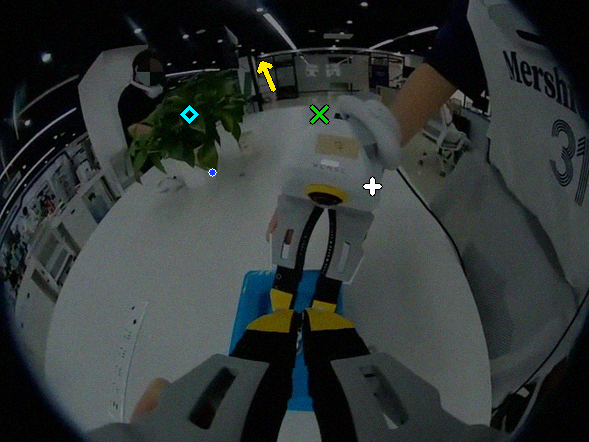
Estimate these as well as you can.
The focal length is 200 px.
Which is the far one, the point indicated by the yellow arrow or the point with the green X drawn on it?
the point indicated by the yellow arrow

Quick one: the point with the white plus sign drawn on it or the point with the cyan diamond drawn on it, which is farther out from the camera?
the point with the cyan diamond drawn on it

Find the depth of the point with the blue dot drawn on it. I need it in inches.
22.6 in

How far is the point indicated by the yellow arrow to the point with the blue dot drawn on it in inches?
251.0 in

